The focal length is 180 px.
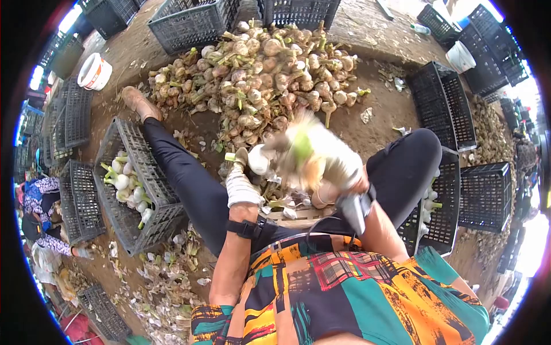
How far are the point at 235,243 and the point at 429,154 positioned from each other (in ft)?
1.456

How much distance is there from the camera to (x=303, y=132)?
22.7 cm

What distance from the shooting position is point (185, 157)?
45.6 centimetres

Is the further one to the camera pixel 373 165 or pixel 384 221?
pixel 373 165

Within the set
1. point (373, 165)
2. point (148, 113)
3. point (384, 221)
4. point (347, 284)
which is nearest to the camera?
point (347, 284)

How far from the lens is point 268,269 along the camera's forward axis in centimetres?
27.6

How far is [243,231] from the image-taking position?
0.322 meters

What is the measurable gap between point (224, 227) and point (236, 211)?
4.9 cm

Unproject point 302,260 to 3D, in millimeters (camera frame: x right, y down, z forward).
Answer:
(33, 142, 273)

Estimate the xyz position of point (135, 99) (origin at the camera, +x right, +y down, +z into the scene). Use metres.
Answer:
(-0.592, -0.307, 0.474)

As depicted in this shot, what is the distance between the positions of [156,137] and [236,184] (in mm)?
405

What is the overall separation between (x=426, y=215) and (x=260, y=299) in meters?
0.790

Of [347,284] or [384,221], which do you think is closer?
[347,284]

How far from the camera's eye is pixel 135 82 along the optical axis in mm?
560

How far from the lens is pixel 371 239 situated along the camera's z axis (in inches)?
10.91

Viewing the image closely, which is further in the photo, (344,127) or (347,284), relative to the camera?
(344,127)

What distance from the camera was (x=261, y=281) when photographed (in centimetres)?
25.2

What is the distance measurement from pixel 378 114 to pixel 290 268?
0.727m

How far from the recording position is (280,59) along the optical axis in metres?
0.495

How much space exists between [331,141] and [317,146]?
32 mm

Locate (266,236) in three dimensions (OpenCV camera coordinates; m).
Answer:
(-0.036, 0.127, 0.361)

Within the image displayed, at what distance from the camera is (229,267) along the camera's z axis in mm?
299

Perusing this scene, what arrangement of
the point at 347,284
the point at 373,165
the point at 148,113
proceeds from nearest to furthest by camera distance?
the point at 347,284, the point at 373,165, the point at 148,113
